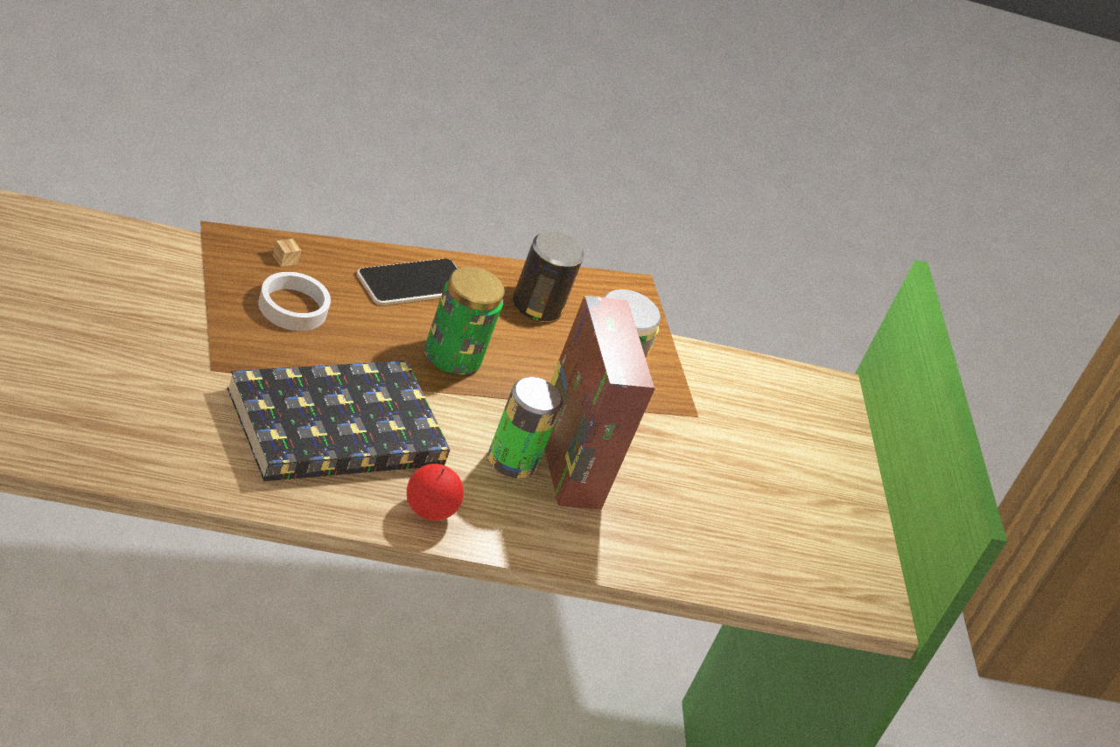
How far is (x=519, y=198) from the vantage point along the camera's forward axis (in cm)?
430.2

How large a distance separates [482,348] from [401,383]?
0.132m

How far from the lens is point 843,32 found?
5376 mm

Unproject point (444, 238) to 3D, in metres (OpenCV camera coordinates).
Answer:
(-0.247, -0.290, 4.111)

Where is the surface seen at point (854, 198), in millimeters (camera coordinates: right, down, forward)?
(727, -431, 4728)

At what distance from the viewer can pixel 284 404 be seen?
2365 millimetres

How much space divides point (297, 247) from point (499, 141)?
1.894 metres

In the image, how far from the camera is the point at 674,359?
2.712 meters

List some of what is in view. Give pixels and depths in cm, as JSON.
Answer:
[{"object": "can", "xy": [548, 276], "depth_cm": 263.0}, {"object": "jar", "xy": [465, 320], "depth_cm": 248.1}]

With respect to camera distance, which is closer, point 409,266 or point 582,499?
point 582,499

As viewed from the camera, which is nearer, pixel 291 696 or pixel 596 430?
pixel 596 430

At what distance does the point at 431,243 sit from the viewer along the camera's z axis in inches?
160.75

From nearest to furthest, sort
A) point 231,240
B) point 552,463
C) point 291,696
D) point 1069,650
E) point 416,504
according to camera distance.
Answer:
point 416,504 → point 552,463 → point 231,240 → point 291,696 → point 1069,650

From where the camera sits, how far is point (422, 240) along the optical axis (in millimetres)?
4082

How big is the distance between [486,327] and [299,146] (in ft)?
5.987

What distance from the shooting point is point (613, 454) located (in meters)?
2.371

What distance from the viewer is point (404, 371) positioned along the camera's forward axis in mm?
2478

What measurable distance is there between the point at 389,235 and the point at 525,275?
1.448 m
